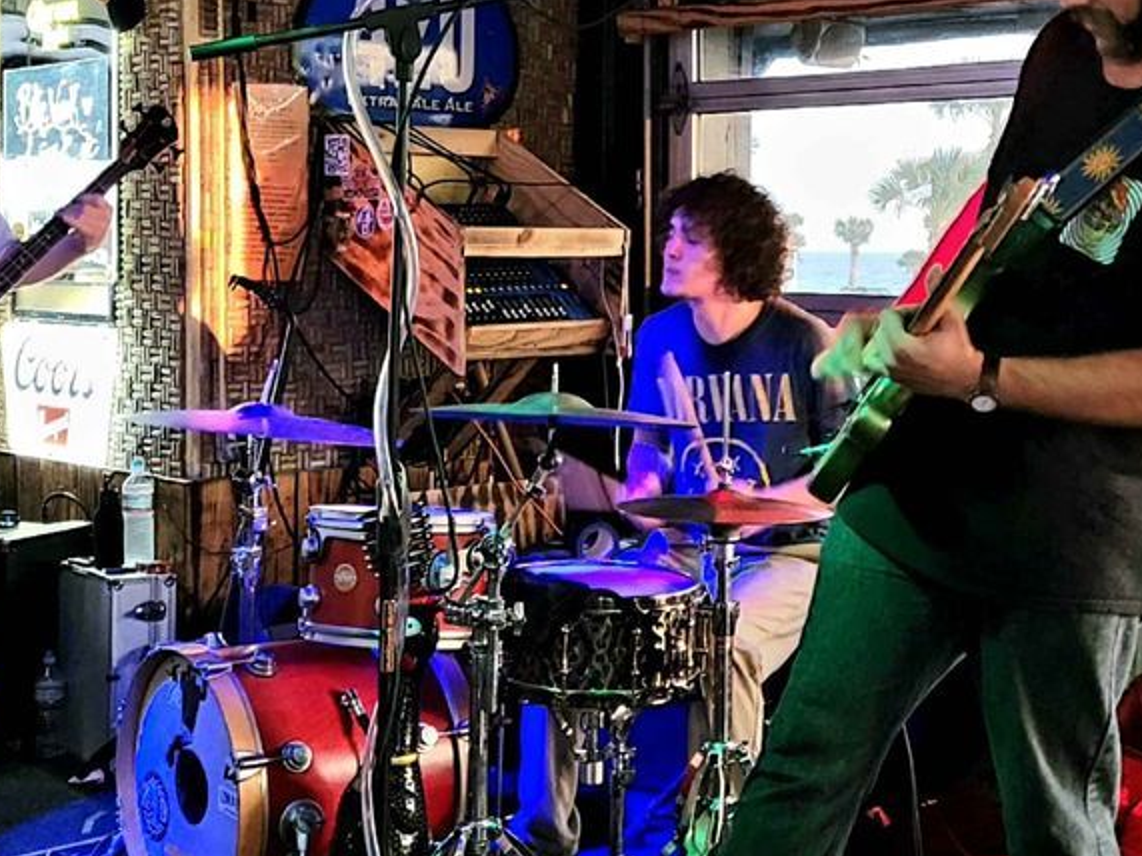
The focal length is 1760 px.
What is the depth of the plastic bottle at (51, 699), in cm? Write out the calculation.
Endpoints: (48, 654), (53, 758)
Physical span ≈ 30.2 cm
Apparent span = sqrt((53 - 48)^2 + (758 - 654)^2) = 104 px
Depth = focal length * physical span / apparent span = 1760 * 30.2 / 104 = 511.1 cm
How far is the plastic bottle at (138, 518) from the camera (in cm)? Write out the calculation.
Endpoints: (137, 456), (139, 567)
Physical span ≈ 32.6 cm
Apparent span = sqrt((139 - 137)^2 + (567 - 456)^2) = 111 px
Depth = focal length * physical span / apparent span = 1760 * 32.6 / 111 = 516.9 cm
